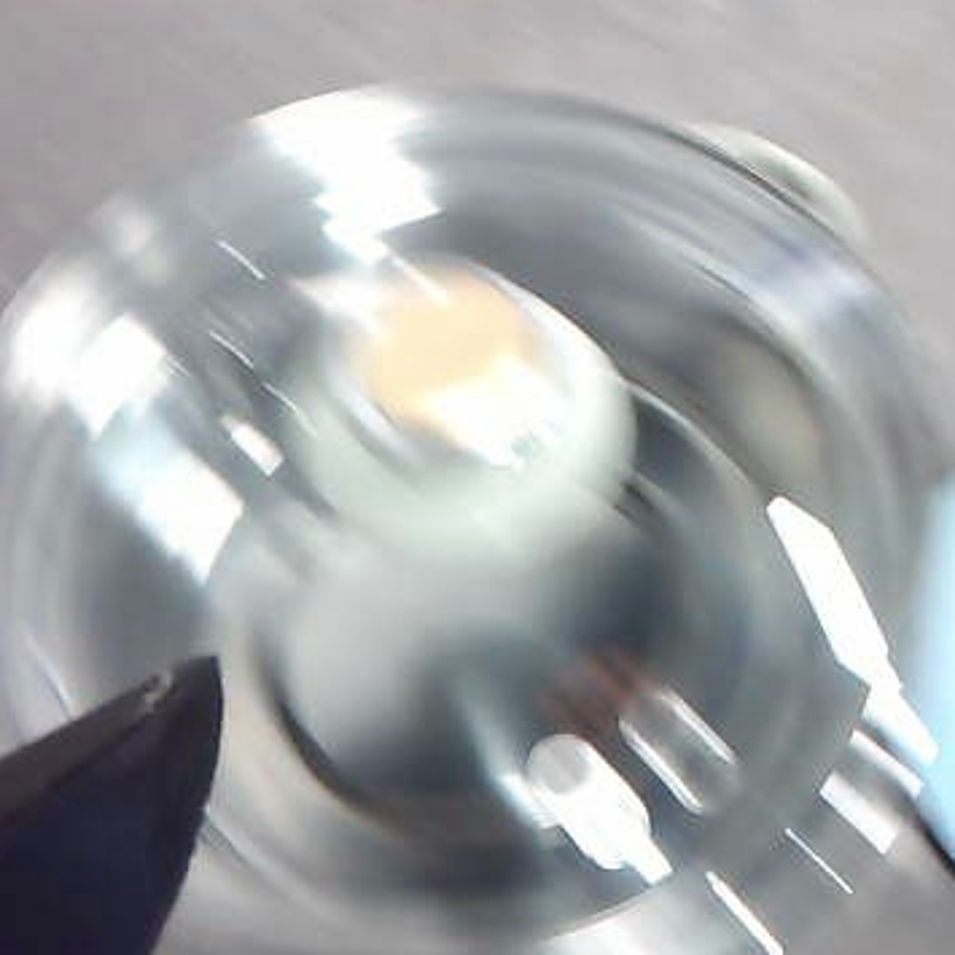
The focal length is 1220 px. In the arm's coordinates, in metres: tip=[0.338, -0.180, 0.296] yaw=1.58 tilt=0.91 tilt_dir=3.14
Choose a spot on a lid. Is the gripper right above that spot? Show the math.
Lid: pixel (434, 525)
Where the gripper would land: (625, 940)
Error right in the picture ≈ -0.042 m
Error up in the picture ≈ 0.078 m
Picture right, in the arm's axes = (cos(yaw), sin(yaw)) = (cos(1.58), sin(1.58)) = (-0.009, 1.000)
Picture up, in the arm's axes = (-sin(yaw), cos(yaw)) = (-1.000, -0.009)
Move = error right × picture right + error up × picture up = -0.042 × (-0.009, 1.000) + 0.078 × (-1.000, -0.009) = (-0.078, -0.043) m
New position = tip + move = (0.338, -0.180) + (-0.078, -0.043) = (0.260, -0.223) m
Length of the move = √((-0.078)² + (-0.043)²) = 0.089 m
Lined up (within 0.02 m)? 0.089 ≥ 0.02, so no
